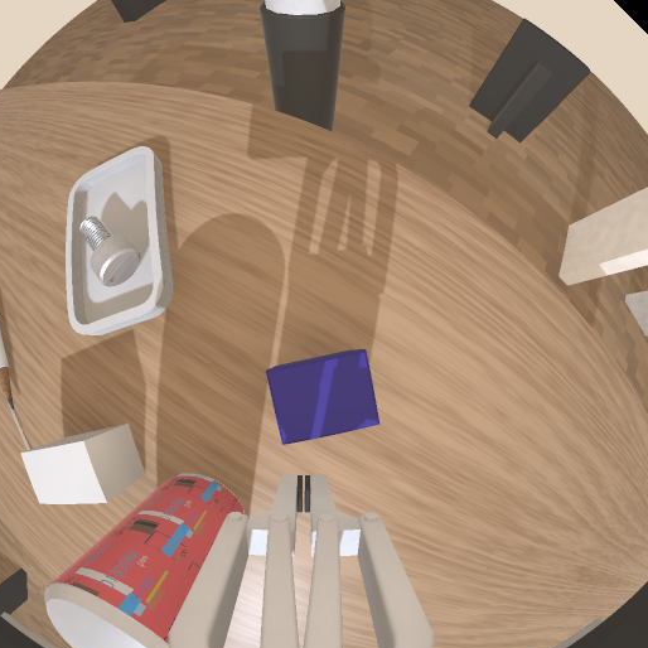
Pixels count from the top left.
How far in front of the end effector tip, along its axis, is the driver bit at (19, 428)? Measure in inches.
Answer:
roughly 1.5 in
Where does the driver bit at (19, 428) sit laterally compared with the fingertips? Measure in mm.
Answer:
252 mm to the left
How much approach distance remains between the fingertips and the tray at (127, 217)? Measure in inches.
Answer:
roughly 1.6 in
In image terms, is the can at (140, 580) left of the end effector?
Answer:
yes
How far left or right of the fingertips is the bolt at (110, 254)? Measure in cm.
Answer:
11.1 cm to the left
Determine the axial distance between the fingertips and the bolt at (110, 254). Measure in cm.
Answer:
roughly 0.9 cm
